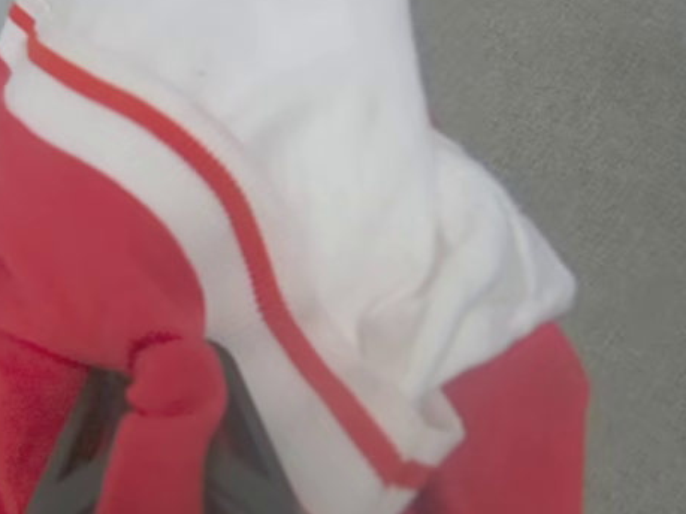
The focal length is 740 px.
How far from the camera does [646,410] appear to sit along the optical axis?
1.075 ft

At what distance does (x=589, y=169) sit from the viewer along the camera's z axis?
39.0cm

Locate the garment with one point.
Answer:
[269, 96]

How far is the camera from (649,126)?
0.41 metres

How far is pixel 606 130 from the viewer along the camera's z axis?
1.329 feet

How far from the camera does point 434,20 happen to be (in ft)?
1.45

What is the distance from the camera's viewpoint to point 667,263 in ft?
1.20

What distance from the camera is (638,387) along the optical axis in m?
0.33

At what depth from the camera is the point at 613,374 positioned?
0.33 metres
